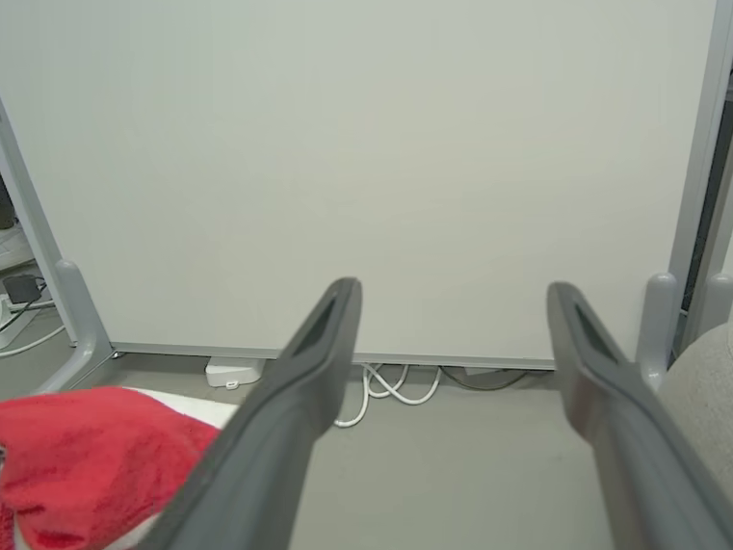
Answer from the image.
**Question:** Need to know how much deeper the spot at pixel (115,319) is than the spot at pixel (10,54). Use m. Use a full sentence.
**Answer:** The spot at pixel (115,319) is farther from the camera than the spot at pixel (10,54) by 0.196 m.

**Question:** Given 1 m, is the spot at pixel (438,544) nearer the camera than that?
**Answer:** Yes

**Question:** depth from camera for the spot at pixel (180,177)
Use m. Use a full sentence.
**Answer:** From the look of it, the spot at pixel (180,177) is 0.736 m from the camera.

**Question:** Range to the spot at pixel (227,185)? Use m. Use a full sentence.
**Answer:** From where the picture was taken, the spot at pixel (227,185) is about 0.721 m away.

